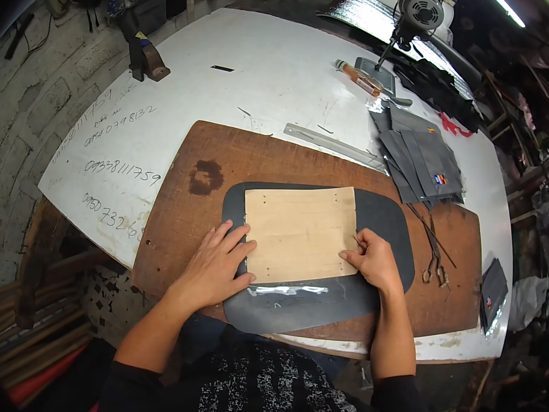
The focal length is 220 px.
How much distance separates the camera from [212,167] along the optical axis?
440mm

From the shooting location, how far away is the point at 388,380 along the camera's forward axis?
276 millimetres

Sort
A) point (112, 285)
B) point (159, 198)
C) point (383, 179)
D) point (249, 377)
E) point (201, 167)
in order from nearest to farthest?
point (249, 377), point (159, 198), point (201, 167), point (383, 179), point (112, 285)

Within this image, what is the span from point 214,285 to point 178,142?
0.354 metres

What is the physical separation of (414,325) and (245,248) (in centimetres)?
41.9

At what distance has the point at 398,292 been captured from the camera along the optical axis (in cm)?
31.4

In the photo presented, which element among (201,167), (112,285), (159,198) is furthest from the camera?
(112,285)

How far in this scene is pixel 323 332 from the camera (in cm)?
35.3

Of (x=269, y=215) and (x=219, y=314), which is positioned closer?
(x=219, y=314)

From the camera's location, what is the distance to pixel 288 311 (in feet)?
1.167

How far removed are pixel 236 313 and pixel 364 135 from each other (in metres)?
0.546

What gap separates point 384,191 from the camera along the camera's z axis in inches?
18.80

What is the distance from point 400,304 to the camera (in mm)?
307

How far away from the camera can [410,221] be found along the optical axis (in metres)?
0.460

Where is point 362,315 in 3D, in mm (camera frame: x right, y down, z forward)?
(175, 220, 373)

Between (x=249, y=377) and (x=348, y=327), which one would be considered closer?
(x=249, y=377)

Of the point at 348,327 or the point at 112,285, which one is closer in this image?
the point at 348,327

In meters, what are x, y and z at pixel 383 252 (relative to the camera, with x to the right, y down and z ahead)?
(0.188, 0.080, 0.340)

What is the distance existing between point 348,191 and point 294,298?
0.756 feet

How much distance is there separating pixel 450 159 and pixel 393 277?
1.655ft

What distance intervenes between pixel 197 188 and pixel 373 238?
0.349 m

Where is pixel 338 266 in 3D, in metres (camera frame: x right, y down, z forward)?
(0.123, 0.116, 0.399)

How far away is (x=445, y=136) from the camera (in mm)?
642
